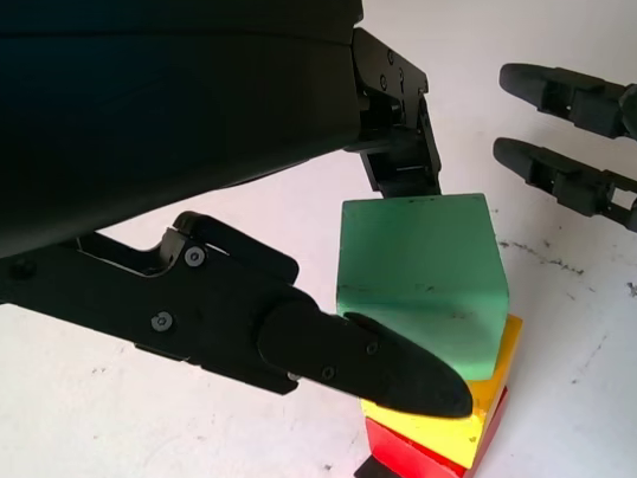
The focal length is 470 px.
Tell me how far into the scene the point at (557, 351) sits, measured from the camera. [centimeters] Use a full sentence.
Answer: The estimated depth of the point at (557, 351) from the camera is 28 centimeters.
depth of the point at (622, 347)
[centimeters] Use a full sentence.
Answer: The estimated depth of the point at (622, 347) from the camera is 27 centimeters.
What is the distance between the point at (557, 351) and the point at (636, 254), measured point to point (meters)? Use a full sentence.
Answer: The distance from the point at (557, 351) to the point at (636, 254) is 0.10 meters.
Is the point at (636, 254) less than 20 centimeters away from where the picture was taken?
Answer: No.
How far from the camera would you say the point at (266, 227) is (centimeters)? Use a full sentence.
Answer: The z-distance from the camera to the point at (266, 227) is 39 centimeters.
